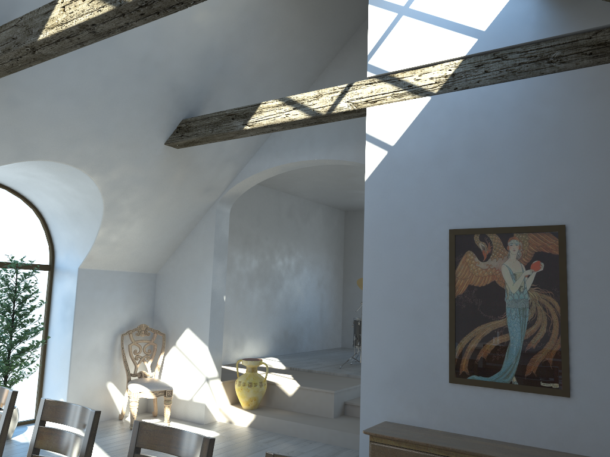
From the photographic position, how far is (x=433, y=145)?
3.85 m

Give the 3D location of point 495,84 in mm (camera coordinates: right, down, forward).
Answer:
(1320, -994, 3652)

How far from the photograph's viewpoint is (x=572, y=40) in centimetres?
343

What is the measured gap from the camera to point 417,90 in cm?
399

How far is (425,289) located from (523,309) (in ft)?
2.18

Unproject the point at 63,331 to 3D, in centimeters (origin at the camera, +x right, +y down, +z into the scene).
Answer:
(-283, 121, 618)

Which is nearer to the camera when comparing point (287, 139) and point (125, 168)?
point (125, 168)

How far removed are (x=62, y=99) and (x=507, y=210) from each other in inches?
144

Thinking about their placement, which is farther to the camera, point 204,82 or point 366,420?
point 204,82

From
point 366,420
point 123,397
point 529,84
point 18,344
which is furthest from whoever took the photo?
point 123,397

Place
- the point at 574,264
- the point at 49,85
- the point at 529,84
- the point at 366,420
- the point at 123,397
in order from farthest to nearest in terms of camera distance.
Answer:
the point at 123,397, the point at 49,85, the point at 366,420, the point at 529,84, the point at 574,264

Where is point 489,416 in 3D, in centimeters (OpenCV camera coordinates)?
(119, 121, 341)

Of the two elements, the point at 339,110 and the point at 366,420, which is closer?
the point at 366,420

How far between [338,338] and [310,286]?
1.58 metres

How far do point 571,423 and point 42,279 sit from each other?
575 cm

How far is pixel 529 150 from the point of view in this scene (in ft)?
11.4

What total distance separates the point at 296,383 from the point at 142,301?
2.27 m

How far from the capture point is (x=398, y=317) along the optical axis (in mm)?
3832

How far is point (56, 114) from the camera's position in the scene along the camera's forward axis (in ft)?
14.9

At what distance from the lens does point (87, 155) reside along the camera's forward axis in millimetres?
5057

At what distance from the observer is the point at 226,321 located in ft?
27.1

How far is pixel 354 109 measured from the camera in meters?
4.28

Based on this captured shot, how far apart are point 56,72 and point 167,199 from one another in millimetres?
2145
